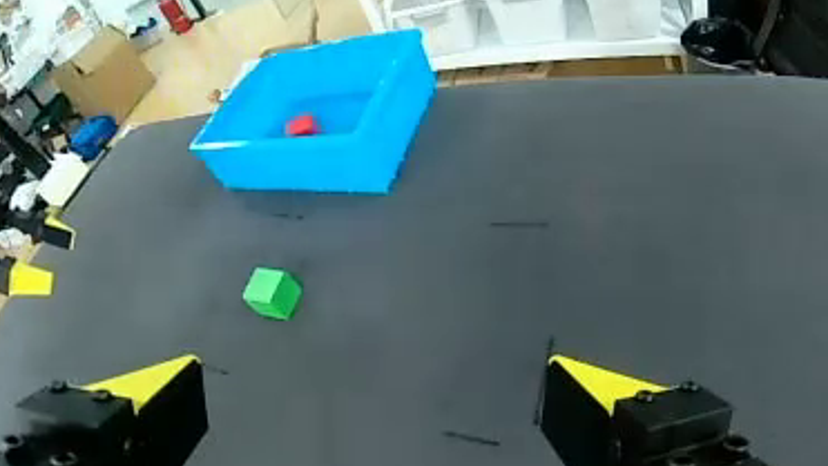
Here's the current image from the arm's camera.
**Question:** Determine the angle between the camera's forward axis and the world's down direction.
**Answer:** Roughly 43°

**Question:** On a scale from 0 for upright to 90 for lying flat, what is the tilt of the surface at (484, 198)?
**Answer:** Roughly 90°

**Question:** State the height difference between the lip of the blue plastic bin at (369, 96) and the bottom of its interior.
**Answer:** Roughly 69 mm

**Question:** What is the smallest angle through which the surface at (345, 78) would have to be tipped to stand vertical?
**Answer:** Roughly 6°

